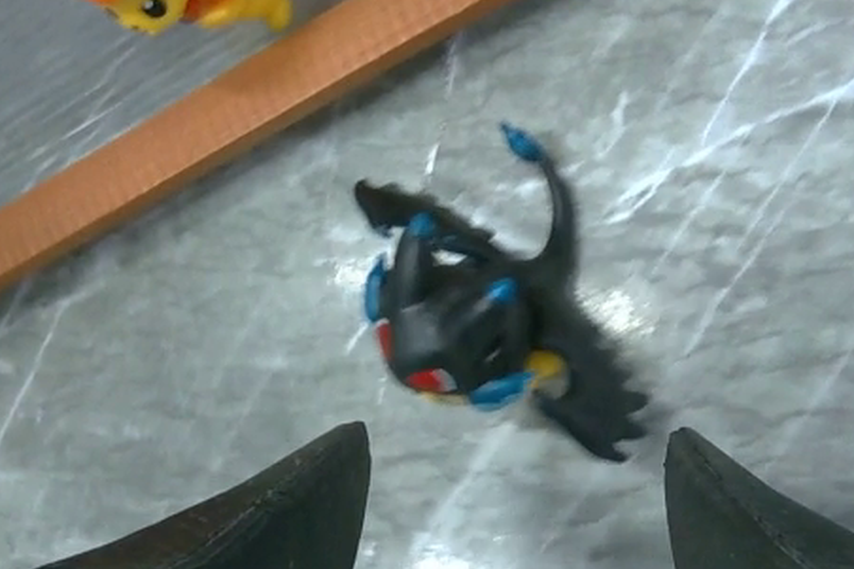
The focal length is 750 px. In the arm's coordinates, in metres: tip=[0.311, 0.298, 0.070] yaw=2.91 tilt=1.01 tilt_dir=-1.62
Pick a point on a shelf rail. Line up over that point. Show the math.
Shelf rail: pixel (299, 63)
Going straight down, the gripper lands at: (560, 443)
Error right in the picture ≈ -0.073 m
Error up in the picture ≈ 0.106 m
Picture right, in the arm's axes = (cos(yaw), sin(yaw)) = (cos(2.91), sin(2.91)) = (-0.973, 0.230)
Picture up, in the arm's axes = (-sin(yaw), cos(yaw)) = (-0.230, -0.973)
Move = error right × picture right + error up × picture up = -0.073 × (-0.973, 0.230) + 0.106 × (-0.230, -0.973) = (0.047, -0.120) m
New position = tip + move = (0.311, 0.298) + (0.047, -0.120) = (0.358, 0.178) m
Distance to move = √(0.047² + (-0.120)²) = 0.129 m
Lined up before moving (within 0.02 m)? 0.129 ≥ 0.02, so no
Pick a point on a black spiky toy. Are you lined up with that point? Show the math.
Black spiky toy: pixel (477, 329)
Going straight down, the gripper lands at: (560, 443)
Error right in the picture ≈ -0.008 m
Error up in the picture ≈ 0.024 m
Picture right, in the arm's axes = (cos(yaw), sin(yaw)) = (cos(2.91), sin(2.91)) = (-0.973, 0.230)
Picture up, in the arm's axes = (-sin(yaw), cos(yaw)) = (-0.230, -0.973)
Move = error right × picture right + error up × picture up = -0.008 × (-0.973, 0.230) + 0.024 × (-0.230, -0.973) = (0.002, -0.025) m
New position = tip + move = (0.311, 0.298) + (0.002, -0.025) = (0.313, 0.273) m
Distance to move = √(0.002² + (-0.025)²) = 0.025 m
Lined up (within 0.02 m)? 0.025 ≥ 0.02, so no
